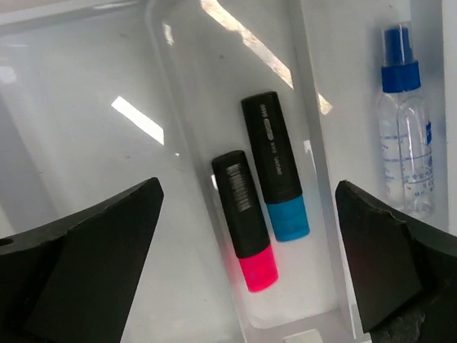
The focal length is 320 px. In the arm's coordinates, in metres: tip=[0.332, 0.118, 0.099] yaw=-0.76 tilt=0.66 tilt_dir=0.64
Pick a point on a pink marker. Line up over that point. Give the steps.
Pink marker: pixel (245, 233)
Going straight down, the gripper lands at: (239, 154)
Error right in the image ~ 0.003 m
Error up in the image ~ -0.054 m
Image right, in the arm's axes = (cos(yaw), sin(yaw)) = (cos(-0.76), sin(-0.76)) = (0.725, -0.689)
Image up, in the arm's axes = (-sin(yaw), cos(yaw)) = (0.689, 0.725)
Move = error right * image right + error up * image up = 0.003 * (0.725, -0.689) + (-0.054) * (0.689, 0.725) = (-0.035, -0.041) m
Target = tip + move = (0.332, 0.118) + (-0.035, -0.041) = (0.297, 0.077) m
Length of the move = sqrt((-0.035)**2 + (-0.041)**2) = 0.054 m
Already lined up (within 0.02 m)? 0.054 >= 0.02, so no
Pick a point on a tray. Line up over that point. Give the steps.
Tray: pixel (82, 98)
Going straight down, the gripper lands at: (239, 154)
Error right in the image ~ -0.098 m
Error up in the image ~ 0.036 m
Image right, in the arm's axes = (cos(yaw), sin(yaw)) = (cos(-0.76), sin(-0.76)) = (0.725, -0.689)
Image up, in the arm's axes = (-sin(yaw), cos(yaw)) = (0.689, 0.725)
Move = error right * image right + error up * image up = -0.098 * (0.725, -0.689) + 0.036 * (0.689, 0.725) = (-0.046, 0.094) m
Target = tip + move = (0.332, 0.118) + (-0.046, 0.094) = (0.286, 0.212) m
Length of the move = sqrt((-0.046)**2 + 0.094**2) = 0.105 m
Already lined up (within 0.02 m)? 0.105 >= 0.02, so no
